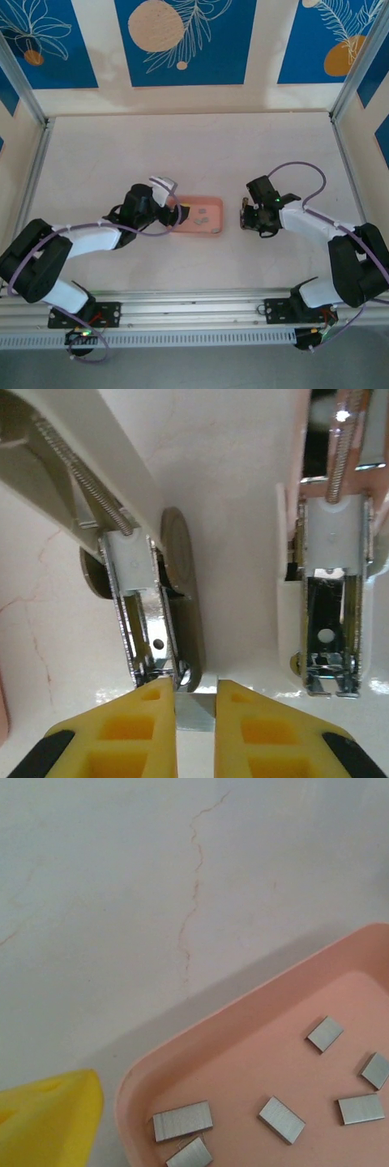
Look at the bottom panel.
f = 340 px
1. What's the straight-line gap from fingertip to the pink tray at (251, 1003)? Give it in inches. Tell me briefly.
My estimate: 2.9 in.
